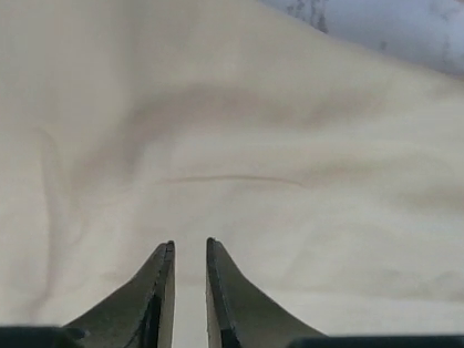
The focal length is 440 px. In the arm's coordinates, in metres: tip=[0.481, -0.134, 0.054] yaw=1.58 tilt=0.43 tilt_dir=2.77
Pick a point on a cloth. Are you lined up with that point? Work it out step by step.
Cloth: at (62, 101)
Spot straight below the gripper: (172, 192)
Gap right in the image: about -0.041 m
Gap up in the image: about 0.042 m
Image right, in the arm's axes = (cos(yaw), sin(yaw)) = (cos(1.58), sin(1.58)) = (-0.009, 1.000)
Image up, in the arm's axes = (-sin(yaw), cos(yaw)) = (-1.000, -0.009)
Move = gap right * image right + gap up * image up = -0.041 * (-0.009, 1.000) + 0.042 * (-1.000, -0.009) = (-0.042, -0.041) m
Goal = tip + move = (0.481, -0.134) + (-0.042, -0.041) = (0.439, -0.175) m
Distance to move = sqrt((-0.042)^2 + (-0.041)^2) = 0.059 m
Lined up (within 0.02 m)? 0.059 >= 0.02, so no
